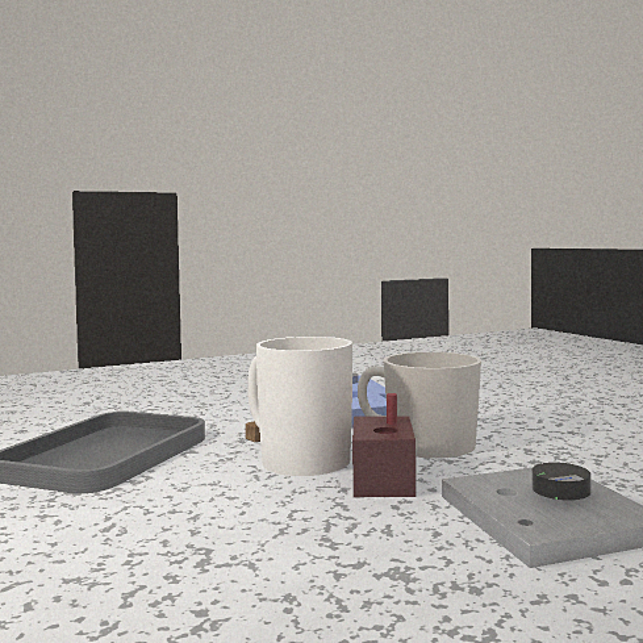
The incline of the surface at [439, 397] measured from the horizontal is 86 degrees.
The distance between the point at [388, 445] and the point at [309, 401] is 9cm.
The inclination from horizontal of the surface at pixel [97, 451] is 0 degrees.
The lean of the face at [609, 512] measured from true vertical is 90 degrees.
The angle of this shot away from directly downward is 83 degrees.
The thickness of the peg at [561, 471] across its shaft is 4cm.
